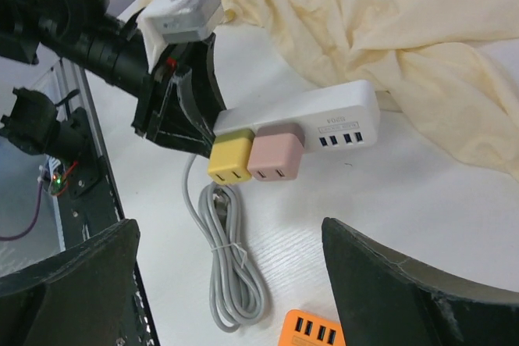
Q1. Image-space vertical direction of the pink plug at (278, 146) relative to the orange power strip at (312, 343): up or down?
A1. Up

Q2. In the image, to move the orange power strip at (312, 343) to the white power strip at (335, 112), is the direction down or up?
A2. Up

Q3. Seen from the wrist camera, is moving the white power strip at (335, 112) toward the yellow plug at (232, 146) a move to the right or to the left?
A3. Left

